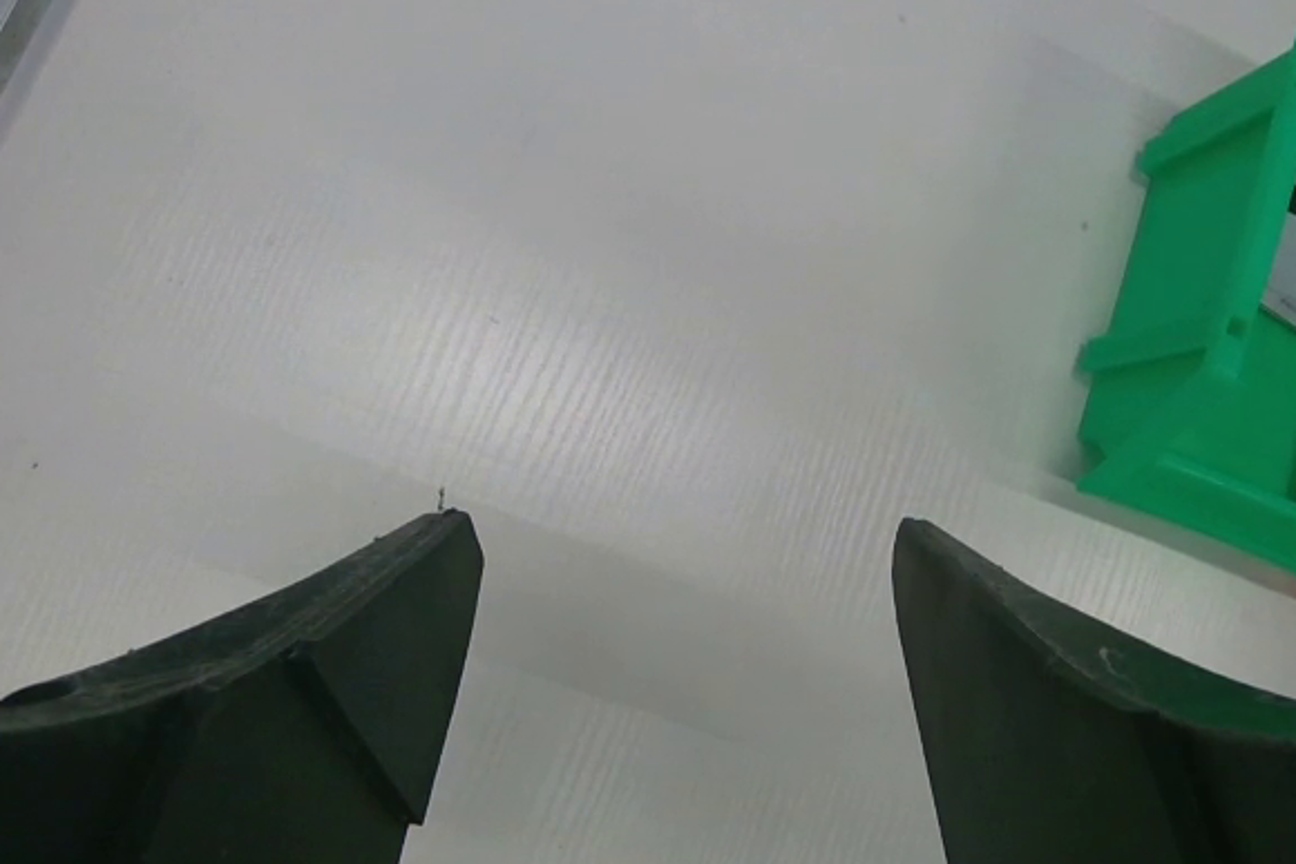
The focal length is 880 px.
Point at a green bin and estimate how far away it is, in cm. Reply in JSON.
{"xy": [1259, 434], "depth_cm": 36.0}
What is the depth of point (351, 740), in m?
0.098
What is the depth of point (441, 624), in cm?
12.9
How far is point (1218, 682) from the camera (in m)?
0.079
